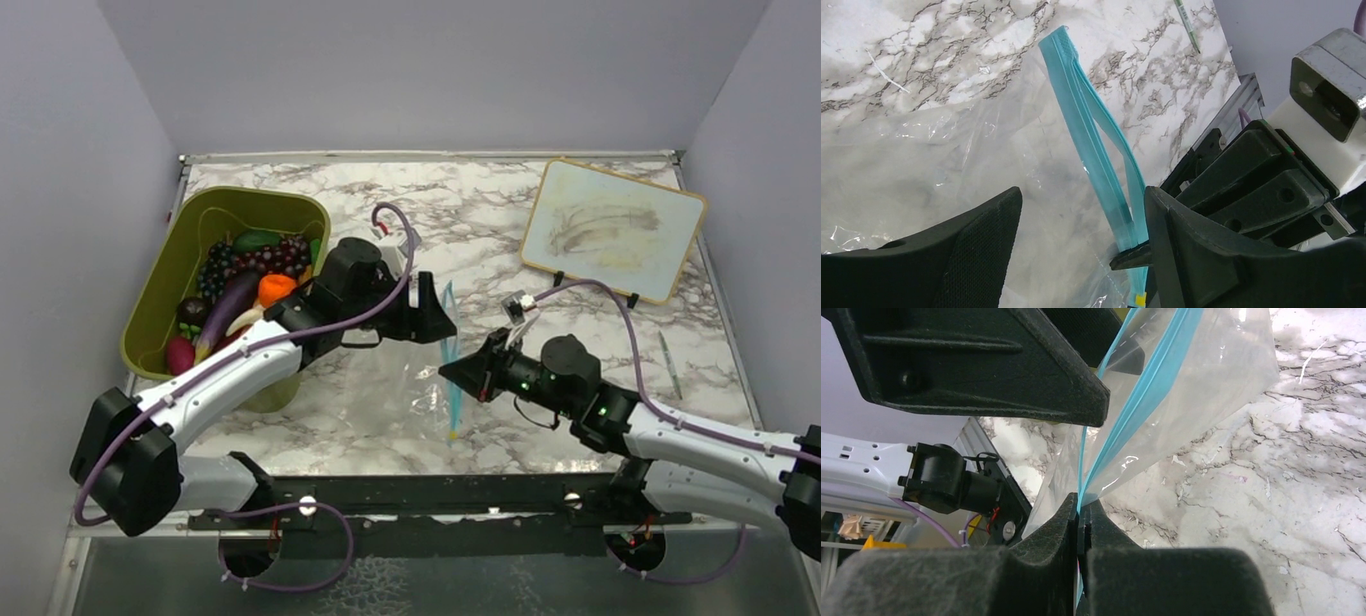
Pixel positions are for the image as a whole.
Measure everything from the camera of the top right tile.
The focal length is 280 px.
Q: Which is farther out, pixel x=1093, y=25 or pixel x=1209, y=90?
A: pixel x=1209, y=90
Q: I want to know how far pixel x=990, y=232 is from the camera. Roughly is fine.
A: 10 cm
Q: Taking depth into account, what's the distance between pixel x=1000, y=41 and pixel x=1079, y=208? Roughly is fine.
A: 21 cm
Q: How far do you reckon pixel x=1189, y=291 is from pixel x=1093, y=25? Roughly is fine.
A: 36 cm
